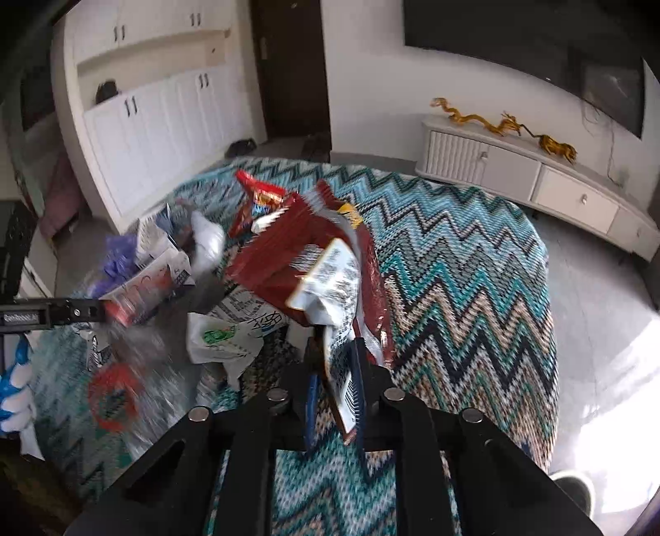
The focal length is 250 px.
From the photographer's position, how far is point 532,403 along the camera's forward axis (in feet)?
0.424

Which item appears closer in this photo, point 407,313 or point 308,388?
point 308,388

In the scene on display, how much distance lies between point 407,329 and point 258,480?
165mm

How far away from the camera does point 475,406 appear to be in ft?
0.456

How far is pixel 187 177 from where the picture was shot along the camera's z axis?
1.743m

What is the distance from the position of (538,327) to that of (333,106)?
1.637 m

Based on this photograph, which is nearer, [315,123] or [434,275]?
[434,275]

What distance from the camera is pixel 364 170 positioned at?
375 mm

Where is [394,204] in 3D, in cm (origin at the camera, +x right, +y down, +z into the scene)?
(7.8, -9.9, 31.4)

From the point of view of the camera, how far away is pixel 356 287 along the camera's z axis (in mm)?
118

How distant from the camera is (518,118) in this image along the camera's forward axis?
879mm

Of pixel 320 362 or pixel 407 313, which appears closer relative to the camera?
pixel 320 362

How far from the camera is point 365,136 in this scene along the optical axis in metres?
1.401

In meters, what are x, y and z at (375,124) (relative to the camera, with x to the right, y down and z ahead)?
(0.244, -0.940, 1.311)

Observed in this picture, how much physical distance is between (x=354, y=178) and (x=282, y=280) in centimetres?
31.0

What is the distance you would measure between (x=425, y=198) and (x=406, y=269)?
143 millimetres

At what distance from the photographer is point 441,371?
162 millimetres
